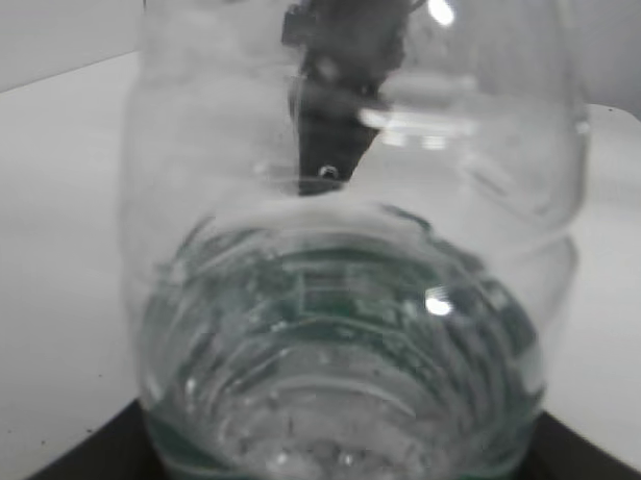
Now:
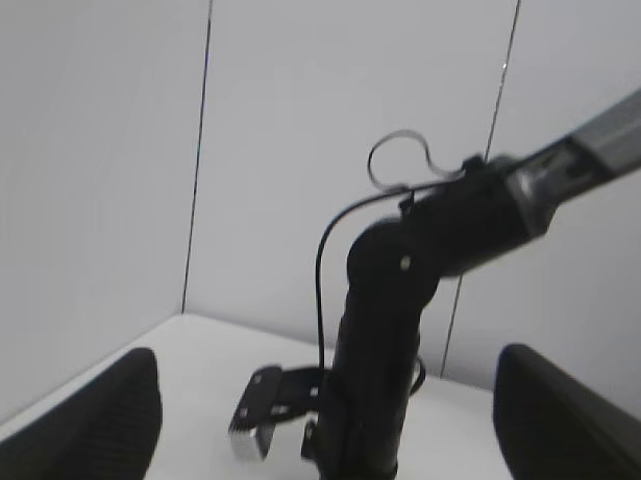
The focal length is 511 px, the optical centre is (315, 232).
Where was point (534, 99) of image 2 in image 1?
out of view
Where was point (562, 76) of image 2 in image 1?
out of view
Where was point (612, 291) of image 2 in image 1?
out of view
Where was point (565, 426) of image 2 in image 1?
on the gripper
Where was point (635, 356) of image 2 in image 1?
out of view
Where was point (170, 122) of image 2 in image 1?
out of view
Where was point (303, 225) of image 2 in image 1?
out of view
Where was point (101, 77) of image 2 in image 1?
out of view
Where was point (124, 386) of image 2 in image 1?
on the gripper
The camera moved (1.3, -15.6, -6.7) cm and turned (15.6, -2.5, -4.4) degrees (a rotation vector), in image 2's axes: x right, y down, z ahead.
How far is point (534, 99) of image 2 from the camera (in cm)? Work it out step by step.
Match in image 1: out of view, so can't triangulate
Depth ≈ 59.9 cm
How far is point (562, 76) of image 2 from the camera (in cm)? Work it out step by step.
Match in image 1: out of view, so can't triangulate
Depth ≈ 58.7 cm
